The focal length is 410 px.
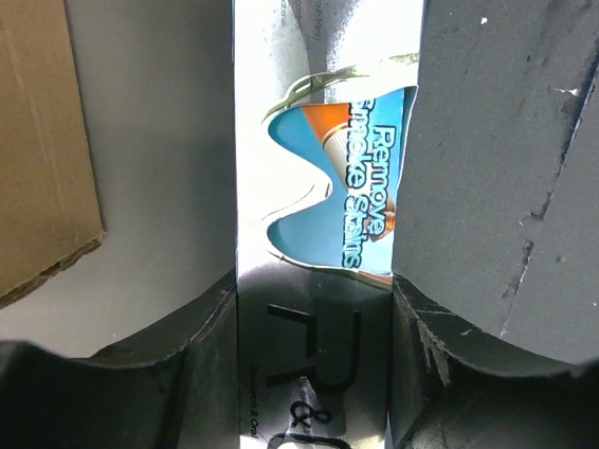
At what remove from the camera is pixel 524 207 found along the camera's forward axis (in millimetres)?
145

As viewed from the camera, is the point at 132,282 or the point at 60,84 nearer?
the point at 60,84

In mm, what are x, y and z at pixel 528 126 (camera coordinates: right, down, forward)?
(79, -34, 139)

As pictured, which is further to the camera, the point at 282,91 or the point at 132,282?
the point at 132,282

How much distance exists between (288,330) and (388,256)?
3.3cm

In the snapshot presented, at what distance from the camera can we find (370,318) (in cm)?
10.8

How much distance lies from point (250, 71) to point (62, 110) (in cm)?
6.6

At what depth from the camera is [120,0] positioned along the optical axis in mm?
130

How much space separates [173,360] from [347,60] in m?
0.073

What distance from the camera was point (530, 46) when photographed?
0.133 meters

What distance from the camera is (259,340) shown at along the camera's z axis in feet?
0.364

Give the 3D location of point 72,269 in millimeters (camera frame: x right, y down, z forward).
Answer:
(-82, 16, 151)

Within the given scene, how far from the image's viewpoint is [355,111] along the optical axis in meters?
0.097

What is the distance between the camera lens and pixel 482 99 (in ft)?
0.450

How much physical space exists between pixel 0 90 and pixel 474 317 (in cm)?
16.2

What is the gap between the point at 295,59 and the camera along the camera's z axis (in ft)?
0.312

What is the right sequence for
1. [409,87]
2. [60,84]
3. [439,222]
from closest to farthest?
1. [409,87]
2. [60,84]
3. [439,222]

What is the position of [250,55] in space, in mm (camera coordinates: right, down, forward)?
(-11, -39, 96)

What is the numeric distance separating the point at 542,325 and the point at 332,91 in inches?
4.92

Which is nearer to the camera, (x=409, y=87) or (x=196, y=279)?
(x=409, y=87)

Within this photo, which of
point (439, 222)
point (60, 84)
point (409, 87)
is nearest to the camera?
point (409, 87)

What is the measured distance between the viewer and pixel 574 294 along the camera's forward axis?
0.152 metres

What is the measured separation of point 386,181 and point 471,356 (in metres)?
0.047
